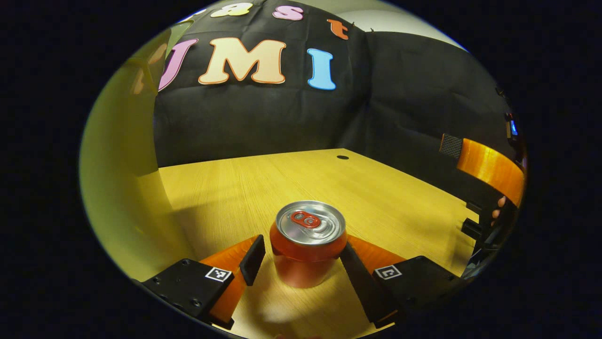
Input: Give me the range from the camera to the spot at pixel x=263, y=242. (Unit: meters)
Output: 0.136m.
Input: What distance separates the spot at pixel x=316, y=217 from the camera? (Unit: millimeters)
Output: 103mm.
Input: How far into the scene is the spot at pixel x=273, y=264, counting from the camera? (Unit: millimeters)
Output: 155mm.
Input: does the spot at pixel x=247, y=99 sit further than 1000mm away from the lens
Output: No.
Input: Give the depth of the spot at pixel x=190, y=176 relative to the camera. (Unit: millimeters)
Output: 373mm.
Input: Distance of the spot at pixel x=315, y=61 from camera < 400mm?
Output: No.
